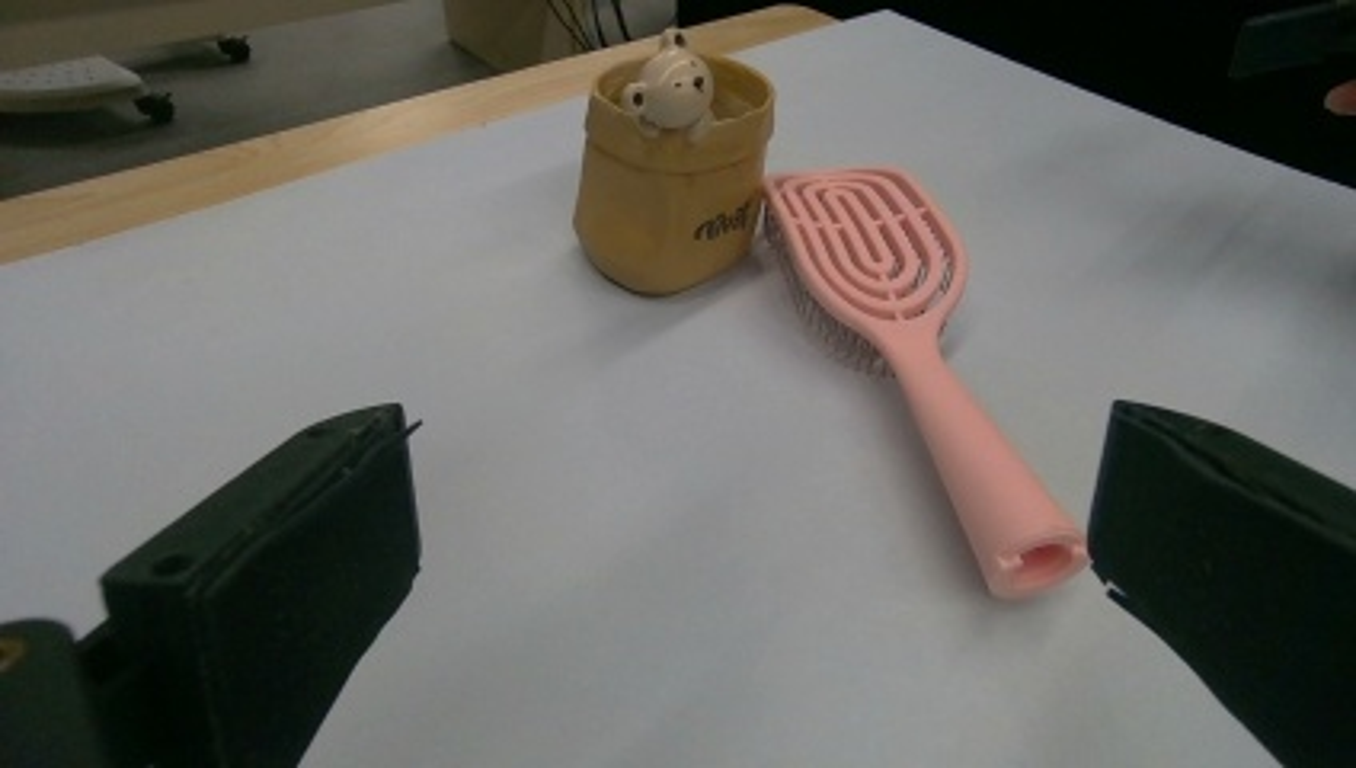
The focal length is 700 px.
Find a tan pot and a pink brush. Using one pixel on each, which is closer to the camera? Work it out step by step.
Tan pot: pixel (670, 187), depth: about 26.9 cm
Pink brush: pixel (858, 228), depth: about 30.6 cm
Compare the depths: 26.9 < 30.6
Answer: tan pot
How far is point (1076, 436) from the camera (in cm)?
26.9
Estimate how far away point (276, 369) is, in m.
0.26
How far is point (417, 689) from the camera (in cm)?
18.6
